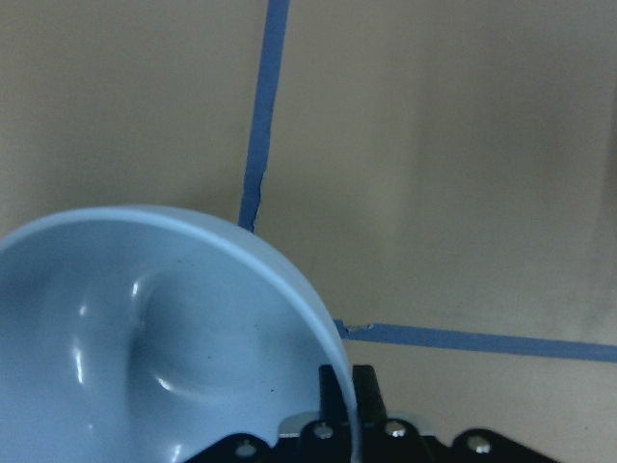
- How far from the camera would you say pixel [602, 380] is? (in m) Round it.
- It's roughly 0.26 m from the lens.
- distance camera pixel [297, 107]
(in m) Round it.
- Estimated at 0.22 m.
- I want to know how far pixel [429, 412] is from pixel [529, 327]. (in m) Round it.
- Around 0.07 m, point to point.
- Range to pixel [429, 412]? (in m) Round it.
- The depth is 0.24 m.
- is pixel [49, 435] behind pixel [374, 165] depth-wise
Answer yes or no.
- No.
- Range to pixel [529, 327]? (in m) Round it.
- It's roughly 0.25 m from the lens.
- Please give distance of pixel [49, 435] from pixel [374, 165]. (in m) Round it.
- They're about 0.18 m apart.
